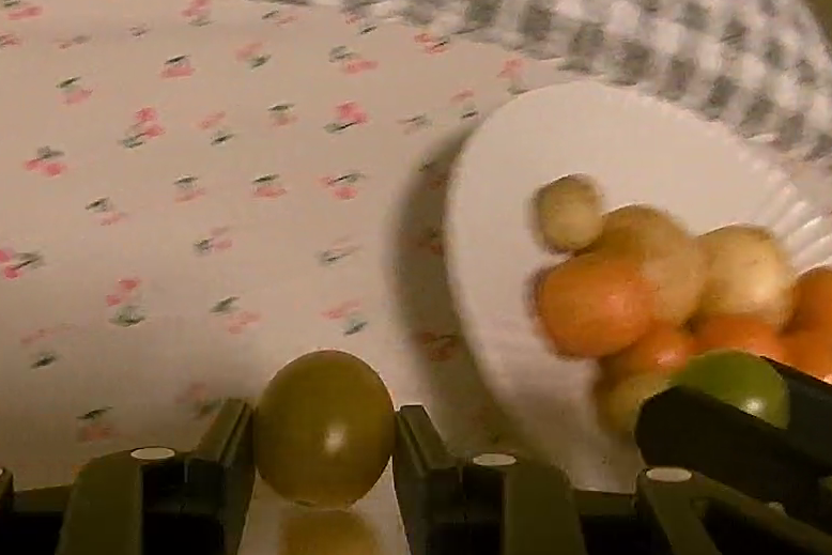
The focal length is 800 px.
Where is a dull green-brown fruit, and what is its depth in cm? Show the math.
Position in the image: (324, 412)
Endpoints: (324, 351), (324, 507)
Apparent size = 507 - 351 = 156 px
True size ≈ 3.0 cm
Distance = focal length × true size / apparent size = 800 × 3.0 / 156 = 15.4 cm
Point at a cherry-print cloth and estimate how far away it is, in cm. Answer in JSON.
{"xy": [33, 218], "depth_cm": 27.4}
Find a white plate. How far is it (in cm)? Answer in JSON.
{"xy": [651, 151], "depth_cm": 33.1}
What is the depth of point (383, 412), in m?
0.15
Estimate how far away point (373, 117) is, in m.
0.35
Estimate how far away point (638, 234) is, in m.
0.28
